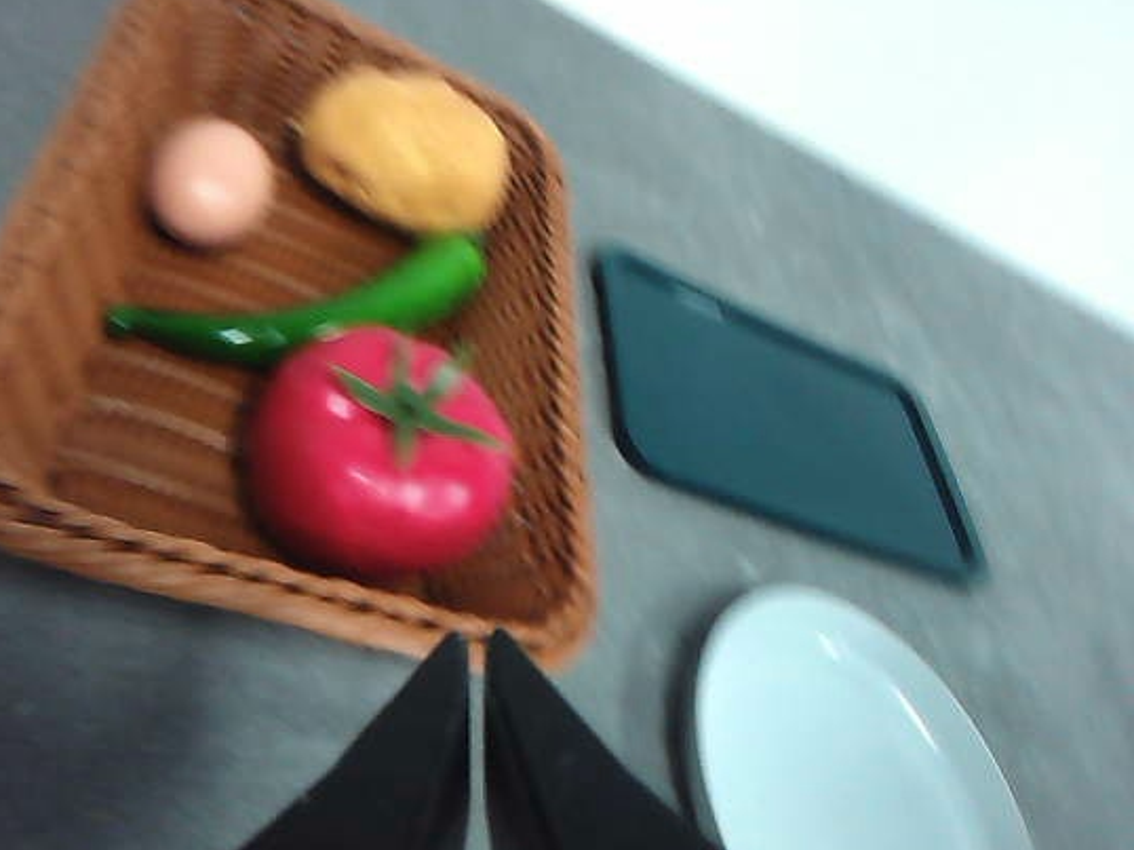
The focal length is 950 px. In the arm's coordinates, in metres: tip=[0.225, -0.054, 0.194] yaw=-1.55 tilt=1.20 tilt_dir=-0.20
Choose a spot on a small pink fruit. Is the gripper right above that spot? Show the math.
Small pink fruit: pixel (211, 180)
Spot straight below the gripper: below the image
Gap right in the image: about -0.048 m
Gap up in the image: about 0.238 m
Image right, in the arm's axes = (cos(yaw), sin(yaw)) = (cos(-1.55), sin(-1.55)) = (0.021, -1.000)
Image up, in the arm's axes = (-sin(yaw), cos(yaw)) = (1.000, 0.021)
Move = gap right * image right + gap up * image up = -0.048 * (0.021, -1.000) + 0.238 * (1.000, 0.021) = (0.237, 0.053) m
Goal = tip + move = (0.225, -0.054) + (0.237, 0.053) = (0.462, -0.001) m
Distance to move = sqrt(0.237^2 + 0.053^2) = 0.243 m
Lined up (within 0.02 m)? 0.243 >= 0.02, so no
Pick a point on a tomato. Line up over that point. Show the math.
Tomato: pixel (382, 452)
Spot straight below the gripper: below the image
Gap right in the image: about 0.021 m
Gap up in the image: about 0.123 m
Image right, in the arm's axes = (cos(yaw), sin(yaw)) = (cos(-1.55), sin(-1.55)) = (0.021, -1.000)
Image up, in the arm's axes = (-sin(yaw), cos(yaw)) = (1.000, 0.021)
Move = gap right * image right + gap up * image up = 0.021 * (0.021, -1.000) + 0.123 * (1.000, 0.021) = (0.123, -0.018) m
Goal = tip + move = (0.225, -0.054) + (0.123, -0.018) = (0.348, -0.072) m
Distance to move = sqrt(0.123^2 + (-0.018)^2) = 0.124 m
Lined up already (within 0.02 m)? 0.124 >= 0.02, so no
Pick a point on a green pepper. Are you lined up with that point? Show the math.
Green pepper: pixel (304, 311)
Spot straight below the gripper: below the image
Gap right in the image: about -0.003 m
Gap up in the image: about 0.208 m
Image right, in the arm's axes = (cos(yaw), sin(yaw)) = (cos(-1.55), sin(-1.55)) = (0.021, -1.000)
Image up, in the arm's axes = (-sin(yaw), cos(yaw)) = (1.000, 0.021)
Move = gap right * image right + gap up * image up = -0.003 * (0.021, -1.000) + 0.208 * (1.000, 0.021) = (0.208, 0.007) m
Goal = tip + move = (0.225, -0.054) + (0.208, 0.007) = (0.433, -0.047) m
Distance to move = sqrt(0.208^2 + 0.007^2) = 0.208 m
Lined up (within 0.02 m)? 0.208 >= 0.02, so no
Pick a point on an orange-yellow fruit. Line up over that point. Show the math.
Orange-yellow fruit: pixel (403, 146)
Spot straight below the gripper: below the image
Gap right in the image: about 0.015 m
Gap up in the image: about 0.287 m
Image right, in the arm's axes = (cos(yaw), sin(yaw)) = (cos(-1.55), sin(-1.55)) = (0.021, -1.000)
Image up, in the arm's axes = (-sin(yaw), cos(yaw)) = (1.000, 0.021)
Move = gap right * image right + gap up * image up = 0.015 * (0.021, -1.000) + 0.287 * (1.000, 0.021) = (0.287, -0.009) m
Goal = tip + move = (0.225, -0.054) + (0.287, -0.009) = (0.512, -0.063) m
Distance to move = sqrt(0.287^2 + (-0.009)^2) = 0.287 m
Lined up already (within 0.02 m)? 0.287 >= 0.02, so no
